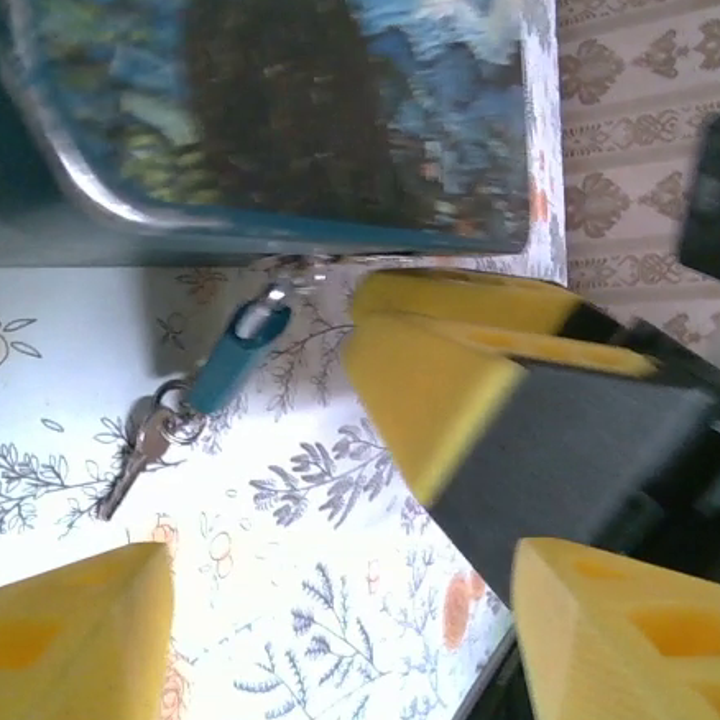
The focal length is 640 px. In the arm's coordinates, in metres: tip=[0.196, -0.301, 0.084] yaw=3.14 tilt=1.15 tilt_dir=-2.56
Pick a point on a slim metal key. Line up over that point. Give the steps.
Slim metal key: at (125, 469)
Going straight down, the gripper lands at: (27, 521)
Gap right in the picture ≈ 0.025 m
Gap up in the picture ≈ 0.008 m
Picture right, in the arm's axes = (cos(yaw), sin(yaw)) = (cos(3.14), sin(3.14)) = (-1.000, 0.002)
Picture up, in the arm's axes = (-sin(yaw), cos(yaw)) = (-0.002, -1.000)
Move = gap right × picture right + gap up × picture up = 0.025 × (-1.000, 0.002) + 0.008 × (-0.002, -1.000) = (-0.025, -0.008) m
Goal = tip + move = (0.196, -0.301) + (-0.025, -0.008) = (0.171, -0.309) m
Length of the move = √((-0.025)² + (-0.008)²) = 0.026 m
Already lined up (within 0.02 m)? 0.026 ≥ 0.02, so no
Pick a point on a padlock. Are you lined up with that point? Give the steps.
Padlock: at (239, 350)
Going straight down, the gripper lands at: (27, 521)
Gap right in the picture ≈ 0.036 m
Gap up in the picture ≈ 0.035 m
Picture right, in the arm's axes = (cos(yaw), sin(yaw)) = (cos(3.14), sin(3.14)) = (-1.000, 0.002)
Picture up, in the arm's axes = (-sin(yaw), cos(yaw)) = (-0.002, -1.000)
Move = gap right × picture right + gap up × picture up = 0.036 × (-1.000, 0.002) + 0.035 × (-0.002, -1.000) = (-0.036, -0.035) m
Goal = tip + move = (0.196, -0.301) + (-0.036, -0.035) = (0.160, -0.336) m
Length of the move = √((-0.036)² + (-0.035)²) = 0.050 m
Lined up (within 0.02 m)? 0.050 ≥ 0.02, so no
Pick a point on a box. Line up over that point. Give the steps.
Box: at (296, 89)
Going straight down, the gripper lands at: (27, 521)
Gap right in the picture ≈ -0.014 m (measured parallel to the ground, though from here the point appears right of the landing spot)
Gap up in the picture ≈ 0.067 m
Picture right, in the arm's axes = (cos(yaw), sin(yaw)) = (cos(3.14), sin(3.14)) = (-1.000, 0.002)
Picture up, in the arm's axes = (-sin(yaw), cos(yaw)) = (-0.002, -1.000)
Move = gap right × picture right + gap up × picture up = -0.014 × (-1.000, 0.002) + 0.067 × (-0.002, -1.000) = (0.014, -0.067) m
Goal = tip + move = (0.196, -0.301) + (0.014, -0.067) = (0.210, -0.368) m
Length of the move = √(0.014² + (-0.067)²) = 0.068 m
Already lined up (within 0.02 m)? 0.068 ≥ 0.02, so no
